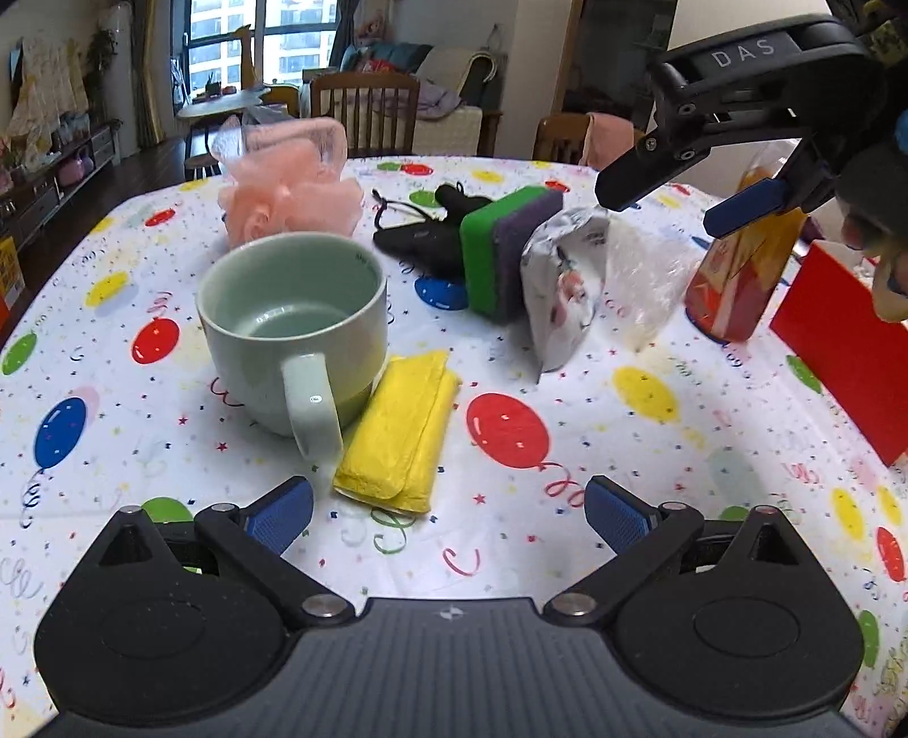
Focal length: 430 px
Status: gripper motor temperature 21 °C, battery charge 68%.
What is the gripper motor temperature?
The gripper motor temperature is 21 °C.
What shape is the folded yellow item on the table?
It is roughly rectangular.
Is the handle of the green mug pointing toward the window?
No, the mug's handle points toward the camera, away from the window.
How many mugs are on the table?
Just one
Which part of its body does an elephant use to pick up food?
An elephant picks up food with its trunk.
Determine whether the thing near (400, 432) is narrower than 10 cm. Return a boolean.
True
